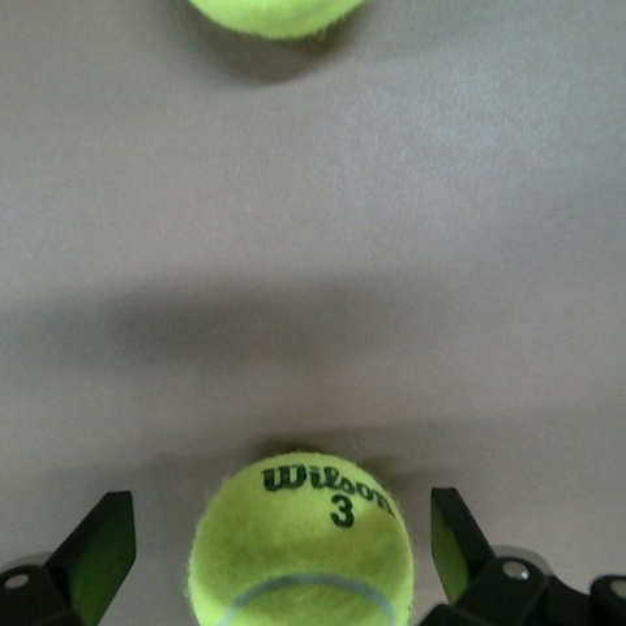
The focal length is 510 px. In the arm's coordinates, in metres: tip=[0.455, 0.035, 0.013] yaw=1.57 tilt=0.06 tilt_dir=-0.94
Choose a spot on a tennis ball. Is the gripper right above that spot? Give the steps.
Tennis ball: at (304, 547)
Spot straight below the gripper: (282, 498)
Error right in the image ≈ 0.009 m
Error up in the image ≈ 0.002 m
Image right, in the arm's axes = (cos(yaw), sin(yaw)) = (cos(1.57), sin(1.57)) = (0.001, 1.000)
Image up, in the arm's axes = (-sin(yaw), cos(yaw)) = (-1.000, 0.001)
Move = error right × image right + error up × image up = 0.009 × (0.001, 1.000) + 0.002 × (-1.000, 0.001) = (-0.002, 0.009) m
Goal = tip + move = (0.455, 0.035) + (-0.002, 0.009) = (0.453, 0.044) m
Distance to move = √((-0.002)² + 0.009²) = 0.009 m
Lined up (within 0.02 m)? 0.009 < 0.02, so yes
